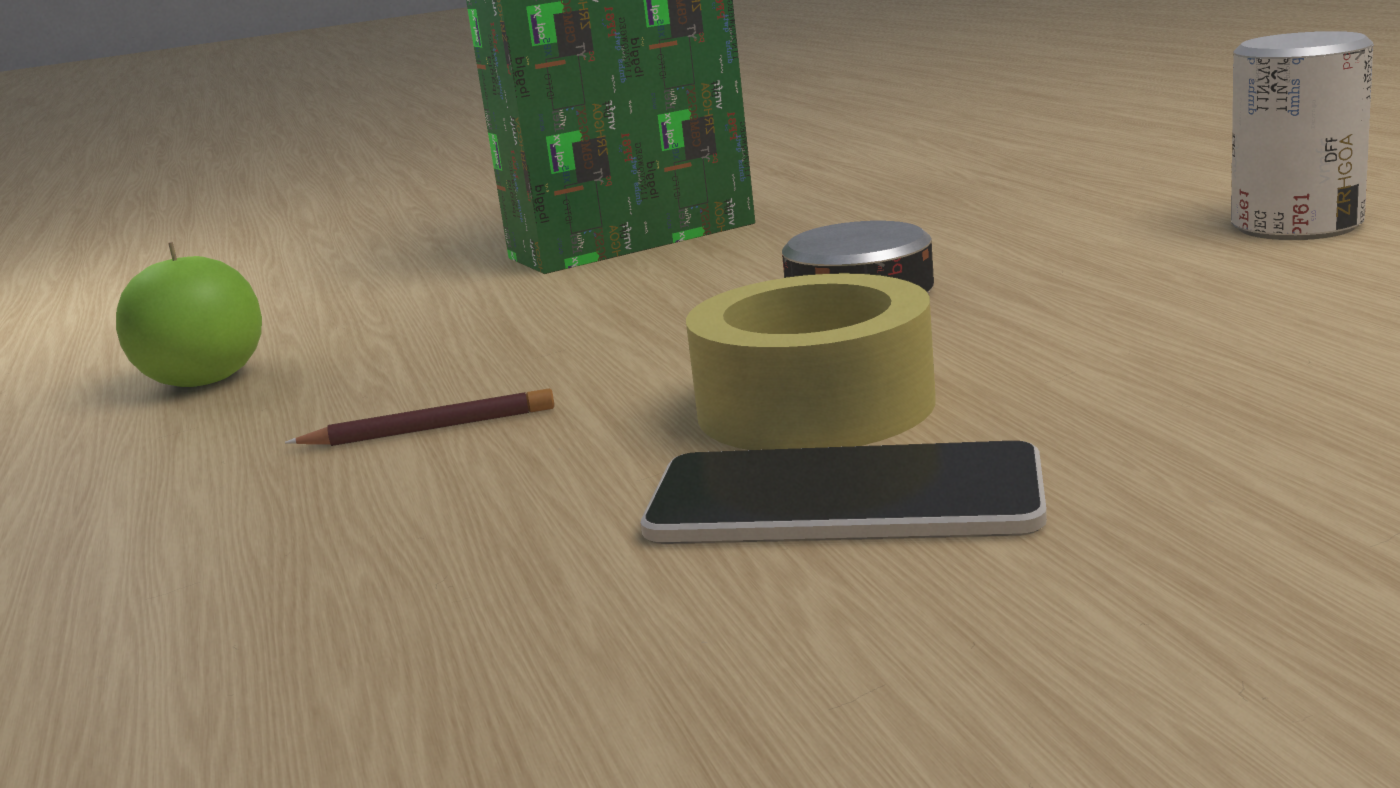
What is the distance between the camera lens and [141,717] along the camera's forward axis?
0.450 metres

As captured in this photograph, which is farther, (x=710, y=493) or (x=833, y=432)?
(x=833, y=432)

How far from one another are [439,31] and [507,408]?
2.702 m

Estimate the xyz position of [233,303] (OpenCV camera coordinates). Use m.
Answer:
(-0.255, -0.050, 0.763)

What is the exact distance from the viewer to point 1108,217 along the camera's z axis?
2.989ft

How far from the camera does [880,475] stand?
0.543 metres

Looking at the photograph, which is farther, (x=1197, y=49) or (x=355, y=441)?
(x=1197, y=49)

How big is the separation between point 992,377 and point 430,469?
263mm

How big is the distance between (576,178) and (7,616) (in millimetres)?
496

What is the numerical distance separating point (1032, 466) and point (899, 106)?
0.960 m

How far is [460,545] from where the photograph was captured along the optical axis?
1.791 feet

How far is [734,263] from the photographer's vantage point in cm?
90.9

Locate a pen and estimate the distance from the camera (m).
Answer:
(429, 418), 0.670 m

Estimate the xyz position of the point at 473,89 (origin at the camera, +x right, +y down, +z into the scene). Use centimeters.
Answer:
(-32.8, -44.1, 201.7)

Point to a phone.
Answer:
[849, 493]

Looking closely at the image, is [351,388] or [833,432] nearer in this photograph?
[833,432]

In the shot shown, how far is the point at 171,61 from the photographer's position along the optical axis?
326.7cm

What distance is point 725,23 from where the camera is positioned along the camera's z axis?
0.958m

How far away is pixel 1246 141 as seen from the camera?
0.812m
